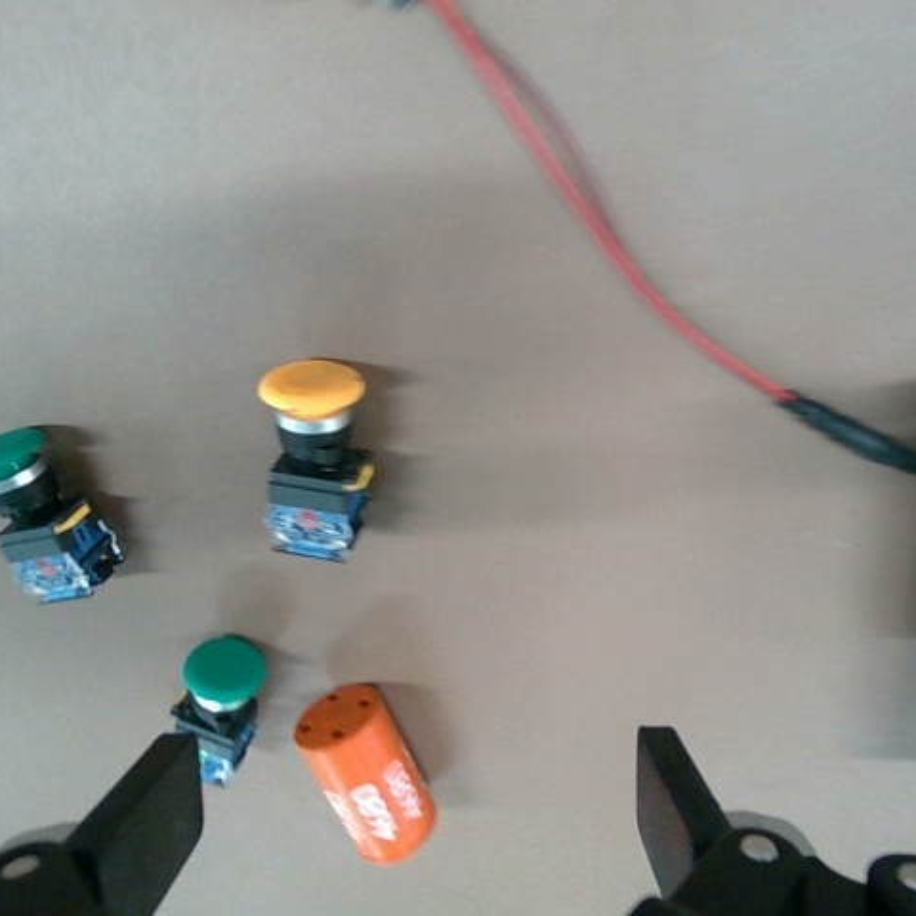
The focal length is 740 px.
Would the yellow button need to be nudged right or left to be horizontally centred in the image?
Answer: right
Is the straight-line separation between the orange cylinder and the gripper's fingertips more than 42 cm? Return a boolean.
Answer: false
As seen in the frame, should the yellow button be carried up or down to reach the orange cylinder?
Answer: down
